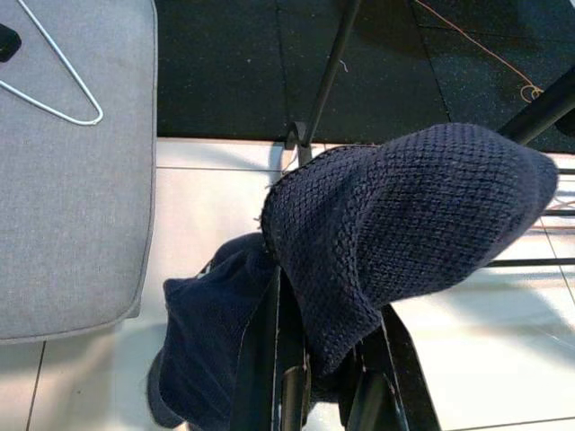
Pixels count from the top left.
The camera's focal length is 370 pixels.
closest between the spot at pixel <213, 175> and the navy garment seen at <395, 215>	the navy garment seen at <395, 215>
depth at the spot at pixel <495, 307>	83.4cm
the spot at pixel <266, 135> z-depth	90.5cm
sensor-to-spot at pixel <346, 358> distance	7.3cm
